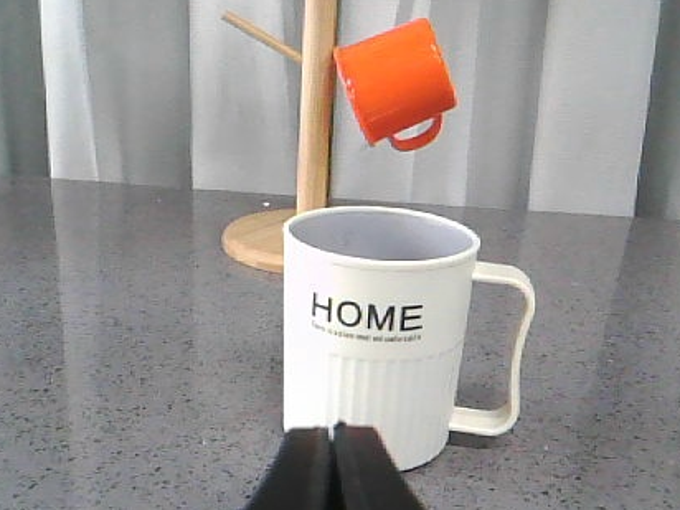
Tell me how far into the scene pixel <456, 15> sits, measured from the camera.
About 704 mm
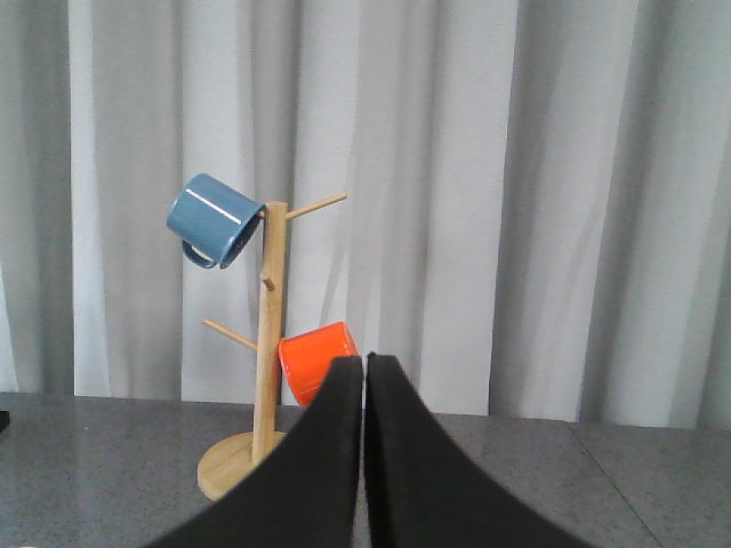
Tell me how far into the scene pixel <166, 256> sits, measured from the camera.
About 715 mm
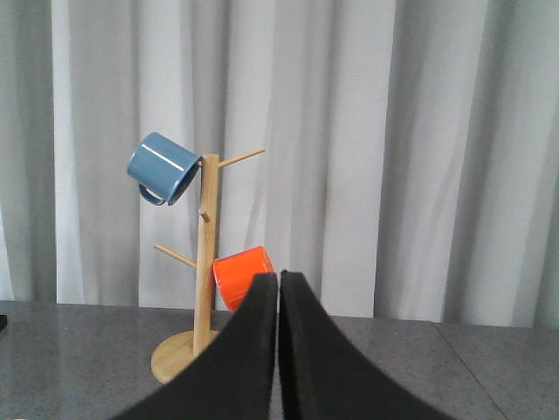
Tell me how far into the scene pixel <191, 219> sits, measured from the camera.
About 706 mm
